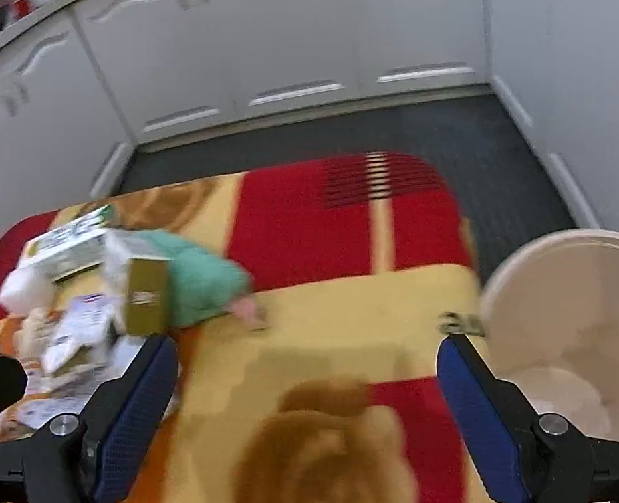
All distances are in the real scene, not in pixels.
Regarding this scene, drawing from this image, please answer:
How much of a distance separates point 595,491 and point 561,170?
995 millimetres

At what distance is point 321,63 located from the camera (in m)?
1.291

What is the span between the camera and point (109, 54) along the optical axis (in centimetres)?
123.5

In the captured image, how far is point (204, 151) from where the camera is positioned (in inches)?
58.12

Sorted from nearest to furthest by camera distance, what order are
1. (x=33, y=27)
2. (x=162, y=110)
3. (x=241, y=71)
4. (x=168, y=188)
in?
(x=168, y=188)
(x=33, y=27)
(x=241, y=71)
(x=162, y=110)

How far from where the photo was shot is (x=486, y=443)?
0.262ft

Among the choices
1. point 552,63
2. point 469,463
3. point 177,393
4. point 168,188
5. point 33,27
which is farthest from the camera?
point 33,27

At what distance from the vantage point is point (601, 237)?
13.27 inches

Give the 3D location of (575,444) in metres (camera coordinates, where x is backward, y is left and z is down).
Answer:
(-0.065, -0.055, 0.040)

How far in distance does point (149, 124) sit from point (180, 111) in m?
0.150

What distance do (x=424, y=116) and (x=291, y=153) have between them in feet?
1.548

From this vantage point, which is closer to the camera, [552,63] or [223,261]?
[223,261]

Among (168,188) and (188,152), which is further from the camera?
(188,152)

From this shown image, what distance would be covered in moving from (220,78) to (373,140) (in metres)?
0.577

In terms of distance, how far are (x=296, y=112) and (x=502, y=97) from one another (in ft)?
2.391

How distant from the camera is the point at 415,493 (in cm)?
18.9

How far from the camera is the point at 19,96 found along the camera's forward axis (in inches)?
35.56

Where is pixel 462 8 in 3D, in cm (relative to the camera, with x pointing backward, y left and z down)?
(-109.3, -50.0, -77.4)

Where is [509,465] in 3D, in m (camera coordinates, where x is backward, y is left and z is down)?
(-0.068, -0.040, 0.043)

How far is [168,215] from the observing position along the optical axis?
397mm

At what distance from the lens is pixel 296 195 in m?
0.372
